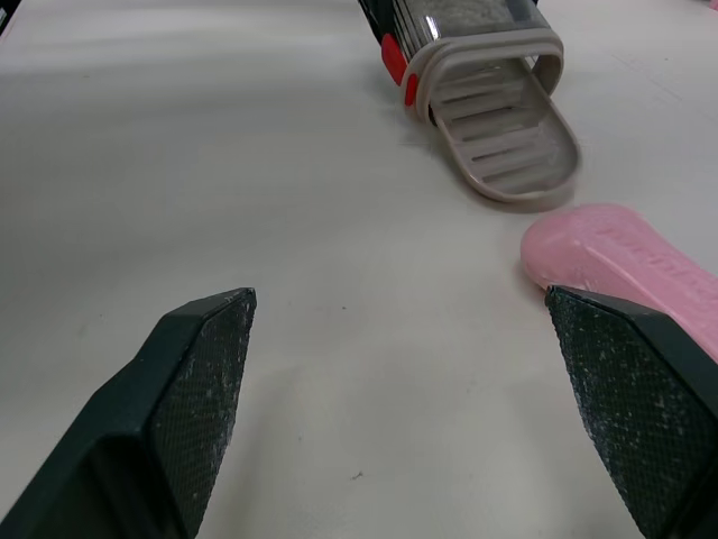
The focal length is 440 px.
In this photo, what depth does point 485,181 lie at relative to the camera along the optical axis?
181 millimetres

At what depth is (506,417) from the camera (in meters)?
0.114

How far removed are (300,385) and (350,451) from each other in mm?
22

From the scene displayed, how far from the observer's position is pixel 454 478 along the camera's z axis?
10.5 centimetres

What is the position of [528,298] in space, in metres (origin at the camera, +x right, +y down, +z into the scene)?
(0.057, 0.009, 0.148)

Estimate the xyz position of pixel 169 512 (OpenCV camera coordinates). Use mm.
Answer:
(-27, 35, 62)

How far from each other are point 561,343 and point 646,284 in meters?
0.048

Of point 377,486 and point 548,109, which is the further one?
point 548,109

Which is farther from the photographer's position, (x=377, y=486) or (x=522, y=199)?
(x=522, y=199)

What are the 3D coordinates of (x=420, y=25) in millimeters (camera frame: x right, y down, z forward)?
(25, -103, 183)

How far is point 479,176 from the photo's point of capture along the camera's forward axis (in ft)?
0.600

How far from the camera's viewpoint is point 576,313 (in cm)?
9.1

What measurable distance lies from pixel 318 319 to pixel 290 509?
0.053 m

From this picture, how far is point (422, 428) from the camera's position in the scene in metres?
0.114

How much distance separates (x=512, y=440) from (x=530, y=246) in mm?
67

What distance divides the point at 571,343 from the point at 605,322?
15 millimetres

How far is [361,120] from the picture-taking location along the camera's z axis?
22.9cm

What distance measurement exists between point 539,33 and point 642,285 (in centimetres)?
12.0

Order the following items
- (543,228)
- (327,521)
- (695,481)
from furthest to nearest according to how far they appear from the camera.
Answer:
(543,228) → (327,521) → (695,481)

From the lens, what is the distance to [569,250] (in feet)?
0.457

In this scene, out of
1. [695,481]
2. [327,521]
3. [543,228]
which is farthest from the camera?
[543,228]

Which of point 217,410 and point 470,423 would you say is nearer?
point 217,410

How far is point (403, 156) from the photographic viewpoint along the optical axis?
0.205m
